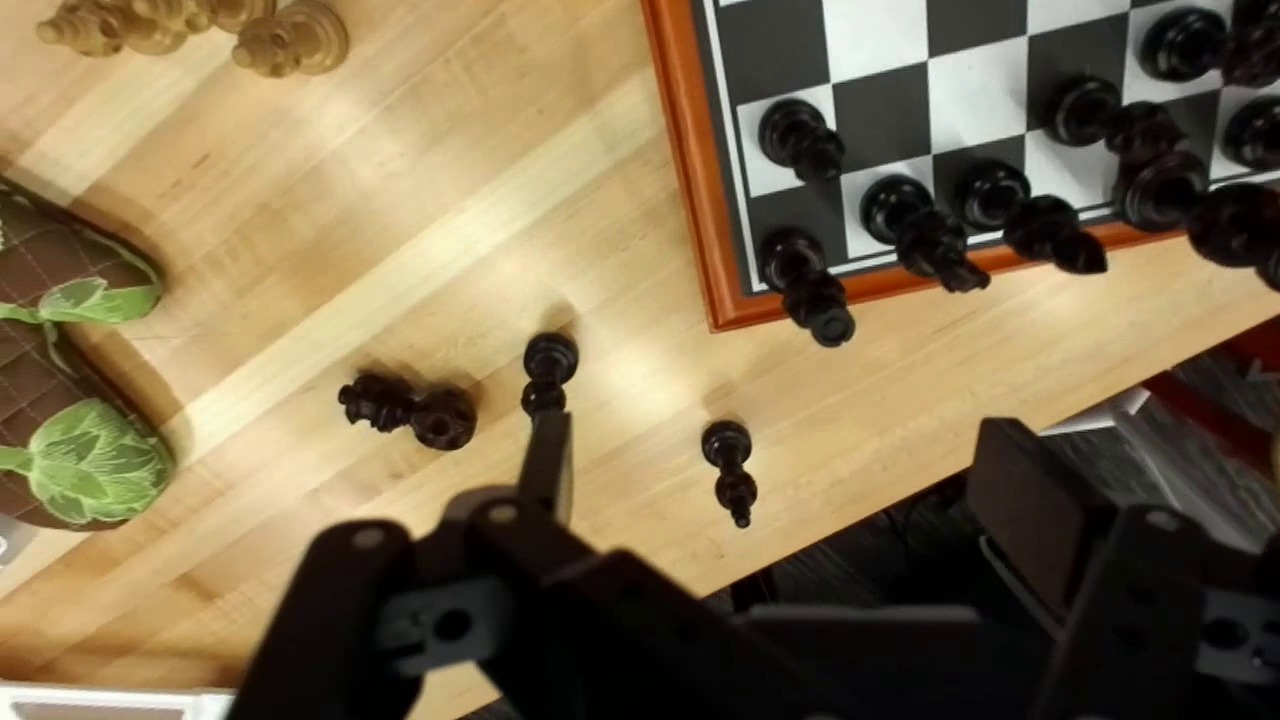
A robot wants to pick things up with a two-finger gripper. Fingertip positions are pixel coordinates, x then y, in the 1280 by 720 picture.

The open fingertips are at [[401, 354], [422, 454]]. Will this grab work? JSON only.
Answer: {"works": true}

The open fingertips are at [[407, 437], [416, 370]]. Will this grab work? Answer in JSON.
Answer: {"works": true}

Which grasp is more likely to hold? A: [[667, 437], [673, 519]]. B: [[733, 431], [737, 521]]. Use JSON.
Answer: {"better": "B", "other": "misses"}

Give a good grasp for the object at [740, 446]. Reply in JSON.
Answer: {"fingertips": [[682, 489], [787, 464]]}

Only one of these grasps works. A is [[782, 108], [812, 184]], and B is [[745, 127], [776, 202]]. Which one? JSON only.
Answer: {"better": "A", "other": "slips"}

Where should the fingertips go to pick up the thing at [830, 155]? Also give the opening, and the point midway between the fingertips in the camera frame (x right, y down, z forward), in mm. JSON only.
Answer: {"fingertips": [[792, 96], [819, 188]], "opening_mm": 37, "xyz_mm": [64, -84, 283]}

